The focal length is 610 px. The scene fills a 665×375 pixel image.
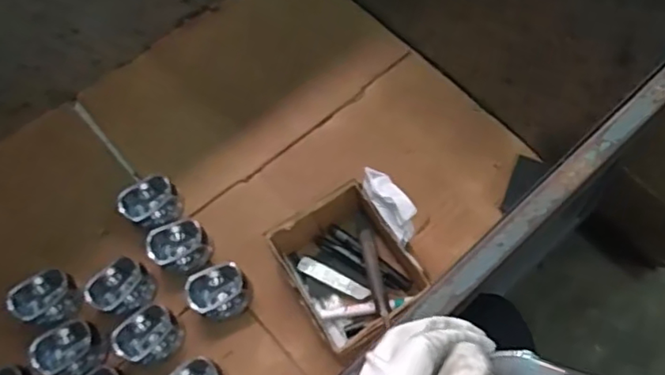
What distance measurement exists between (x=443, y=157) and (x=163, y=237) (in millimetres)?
434

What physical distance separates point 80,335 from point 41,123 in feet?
1.167

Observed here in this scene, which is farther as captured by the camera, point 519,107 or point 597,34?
point 519,107

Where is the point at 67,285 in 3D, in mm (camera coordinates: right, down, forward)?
(-363, 136, 935)

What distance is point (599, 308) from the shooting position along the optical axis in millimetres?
1059

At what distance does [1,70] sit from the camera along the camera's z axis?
38.20 inches

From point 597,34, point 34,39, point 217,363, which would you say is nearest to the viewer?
point 597,34

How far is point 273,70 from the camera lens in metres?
1.059

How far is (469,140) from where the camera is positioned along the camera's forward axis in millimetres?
955

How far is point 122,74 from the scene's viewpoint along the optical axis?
1.088m

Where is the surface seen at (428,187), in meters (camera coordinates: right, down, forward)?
(0.154, -0.001, 0.942)

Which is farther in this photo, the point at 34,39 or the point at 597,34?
the point at 34,39

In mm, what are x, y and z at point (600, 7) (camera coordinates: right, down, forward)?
(285, -191, 602)

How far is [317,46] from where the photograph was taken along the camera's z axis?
107.2 cm

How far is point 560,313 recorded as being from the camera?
105.1 centimetres

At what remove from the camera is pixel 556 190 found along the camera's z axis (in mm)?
417

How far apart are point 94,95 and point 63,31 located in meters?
0.132

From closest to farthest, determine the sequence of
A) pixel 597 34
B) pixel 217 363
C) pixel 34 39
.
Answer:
1. pixel 597 34
2. pixel 217 363
3. pixel 34 39

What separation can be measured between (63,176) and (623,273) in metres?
0.938

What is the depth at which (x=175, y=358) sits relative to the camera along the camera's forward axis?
0.888 m

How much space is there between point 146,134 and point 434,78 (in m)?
0.477

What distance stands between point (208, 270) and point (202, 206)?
0.113 m
